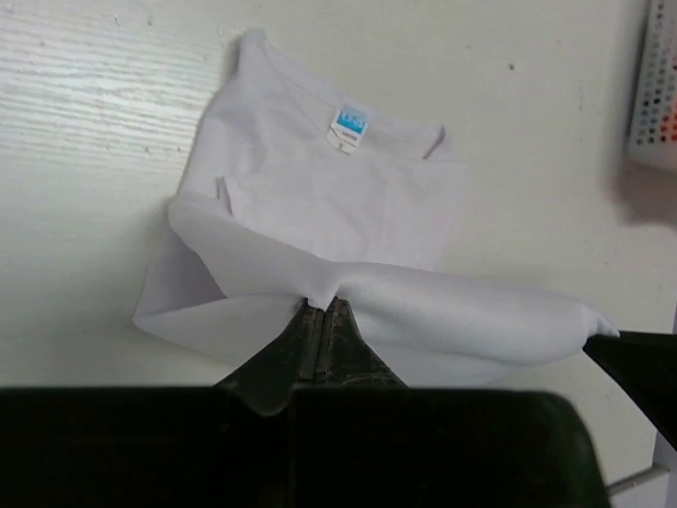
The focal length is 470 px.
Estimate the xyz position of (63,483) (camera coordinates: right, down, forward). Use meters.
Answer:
(-0.018, 0.015, 0.031)

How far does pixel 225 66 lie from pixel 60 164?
4.48 inches

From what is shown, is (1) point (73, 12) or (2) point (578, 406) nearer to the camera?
(1) point (73, 12)

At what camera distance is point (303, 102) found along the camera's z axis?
0.326 m

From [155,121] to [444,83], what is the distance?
23.2 cm

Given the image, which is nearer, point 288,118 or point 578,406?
point 288,118

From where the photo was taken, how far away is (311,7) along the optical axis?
320 millimetres

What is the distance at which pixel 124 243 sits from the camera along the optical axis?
0.282 meters

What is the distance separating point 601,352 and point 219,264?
22.3 centimetres

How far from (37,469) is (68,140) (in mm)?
274

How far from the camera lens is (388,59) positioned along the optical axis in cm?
35.6

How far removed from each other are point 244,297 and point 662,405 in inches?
9.44

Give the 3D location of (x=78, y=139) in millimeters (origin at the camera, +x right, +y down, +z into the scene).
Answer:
(-146, -64, 263)

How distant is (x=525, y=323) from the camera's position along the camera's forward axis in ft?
0.732

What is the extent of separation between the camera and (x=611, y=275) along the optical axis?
0.550 metres

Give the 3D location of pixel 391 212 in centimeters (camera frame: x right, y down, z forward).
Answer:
(4.2, -3.3, 37.6)

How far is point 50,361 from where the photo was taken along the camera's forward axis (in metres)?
0.270

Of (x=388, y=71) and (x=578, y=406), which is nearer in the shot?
(x=388, y=71)

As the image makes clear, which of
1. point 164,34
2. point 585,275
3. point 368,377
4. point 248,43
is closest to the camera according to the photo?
point 368,377

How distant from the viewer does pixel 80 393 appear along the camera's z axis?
3.5cm

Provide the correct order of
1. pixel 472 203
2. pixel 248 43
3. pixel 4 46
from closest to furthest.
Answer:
pixel 4 46
pixel 248 43
pixel 472 203

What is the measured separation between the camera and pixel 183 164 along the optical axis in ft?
0.960

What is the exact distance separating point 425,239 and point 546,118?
0.186 meters
